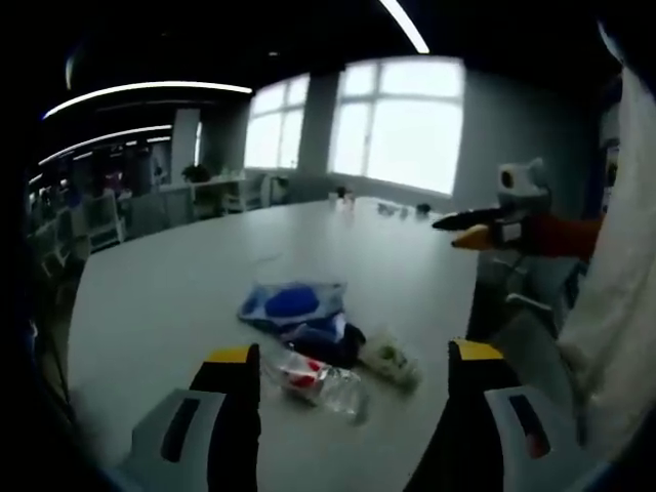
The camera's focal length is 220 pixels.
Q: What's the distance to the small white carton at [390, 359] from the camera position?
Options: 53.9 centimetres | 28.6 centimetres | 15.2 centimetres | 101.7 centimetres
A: 28.6 centimetres
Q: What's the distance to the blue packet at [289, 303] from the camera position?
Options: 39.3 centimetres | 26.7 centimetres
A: 39.3 centimetres
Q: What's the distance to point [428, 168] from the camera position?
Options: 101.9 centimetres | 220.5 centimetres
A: 220.5 centimetres
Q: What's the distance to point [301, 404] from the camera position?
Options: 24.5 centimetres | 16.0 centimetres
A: 24.5 centimetres
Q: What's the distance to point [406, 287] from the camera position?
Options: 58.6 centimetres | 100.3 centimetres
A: 58.6 centimetres
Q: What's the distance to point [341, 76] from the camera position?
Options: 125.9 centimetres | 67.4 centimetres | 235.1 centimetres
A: 235.1 centimetres
